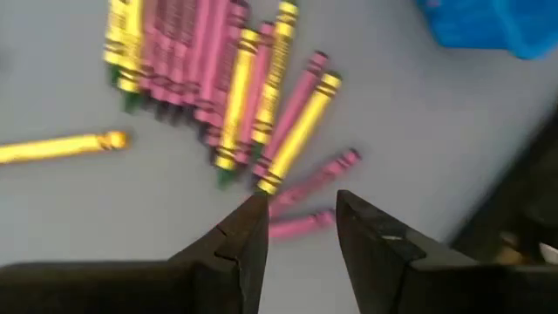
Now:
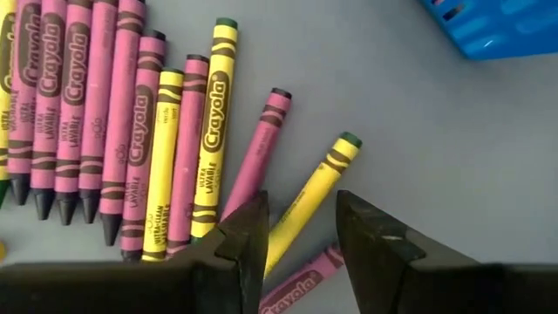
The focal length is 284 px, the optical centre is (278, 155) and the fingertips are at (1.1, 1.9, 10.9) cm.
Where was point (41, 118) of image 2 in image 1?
[163, 52]
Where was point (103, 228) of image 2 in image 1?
[195, 130]
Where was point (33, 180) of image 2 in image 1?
[154, 94]
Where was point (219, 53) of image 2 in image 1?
[284, 22]
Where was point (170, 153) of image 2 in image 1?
[246, 85]
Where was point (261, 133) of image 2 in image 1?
[306, 79]
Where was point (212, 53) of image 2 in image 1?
[279, 21]
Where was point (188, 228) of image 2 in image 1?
[252, 134]
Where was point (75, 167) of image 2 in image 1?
[181, 87]
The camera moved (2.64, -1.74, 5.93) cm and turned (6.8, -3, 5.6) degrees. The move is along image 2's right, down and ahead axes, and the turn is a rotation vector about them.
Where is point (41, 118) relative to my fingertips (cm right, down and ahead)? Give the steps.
Match in image 1: (163, 52)
Lens distortion: small
With the camera's turn undone = (163, 52) rotated by (-6.8, 3, -5.6) degrees = (176, 101)
Parallax in x = 176 - 41 = 135 px
Pixels from centre = 176 - 278 = -102 px
Depth = (focal length * move right - pixels from centre * move ahead) / parallax = (284 * 2.64 - (-102) * 5.93) / 135 = (749.76 - (-604.86)) / 135 = 1354.62 / 135 = 10.0 cm
Right of the camera = (x - centre x) * depth / focal length = (41 - 278) * 10.0 / 284 = -8.3 cm
Down from the camera = (y - centre y) * depth / focal length = (118 - 155) * 10.0 / 284 = -1.3 cm
Offset = (right, down, depth) - fingertips = (-8.3, -1.3, 10.0) - (1.1, 1.9, 10.9) = (-9.4, -3.2, -0.9) cm
Between the fingers? no
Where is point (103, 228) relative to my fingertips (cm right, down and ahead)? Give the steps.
Match in image 1: (195, 130)
Lens distortion: small
With the camera's turn undone = (195, 130) rotated by (-6.8, 3, -5.6) degrees = (211, 171)
Parallax in x = 211 - 103 = 108 px
Pixels from centre = 211 - 278 = -67 px
Depth = (focal length * move right - pixels from centre * move ahead) / parallax = (284 * 2.64 - (-67) * 5.93) / 108 = (749.76 - (-397.31)) / 108 = 1147.07 / 108 = 10.6 cm
Right of the camera = (x - centre x) * depth / focal length = (103 - 278) * 10.6 / 284 = -6.5 cm
Down from the camera = (y - centre y) * depth / focal length = (228 - 155) * 10.6 / 284 = 2.7 cm
Offset = (right, down, depth) - fingertips = (-6.5, 2.7, 10.6) - (1.1, 1.9, 10.9) = (-7.6, 0.8, -0.3) cm
Between the fingers? no
